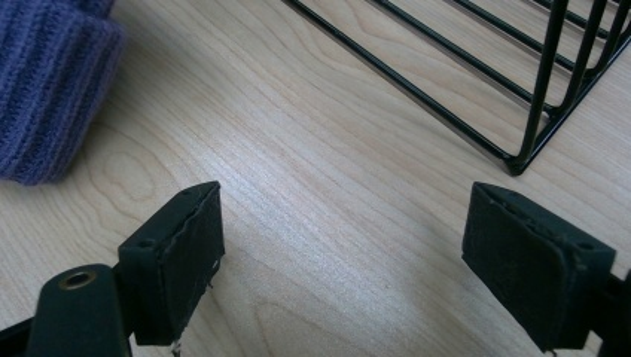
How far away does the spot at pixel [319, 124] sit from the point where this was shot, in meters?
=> 0.131m
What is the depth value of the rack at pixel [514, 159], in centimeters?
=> 12.0cm
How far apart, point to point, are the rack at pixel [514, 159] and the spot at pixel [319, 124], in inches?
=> 2.9in
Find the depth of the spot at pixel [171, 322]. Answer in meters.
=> 0.062m
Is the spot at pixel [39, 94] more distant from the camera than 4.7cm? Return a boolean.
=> true
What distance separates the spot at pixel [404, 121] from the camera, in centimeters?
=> 13.2cm
